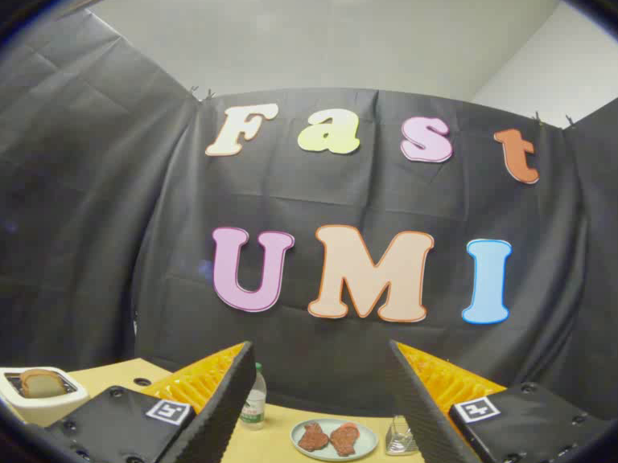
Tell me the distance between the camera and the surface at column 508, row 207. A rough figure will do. 73 cm.
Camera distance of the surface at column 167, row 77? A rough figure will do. 102 cm.
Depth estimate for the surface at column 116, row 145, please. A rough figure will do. 79 cm.
